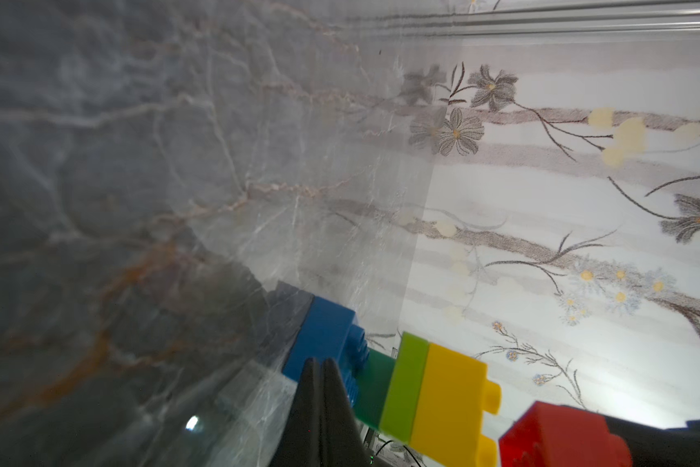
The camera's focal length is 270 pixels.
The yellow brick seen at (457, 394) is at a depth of 9 cm.
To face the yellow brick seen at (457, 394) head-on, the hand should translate 5 cm to the right and 0 cm down.
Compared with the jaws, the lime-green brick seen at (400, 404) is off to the right.
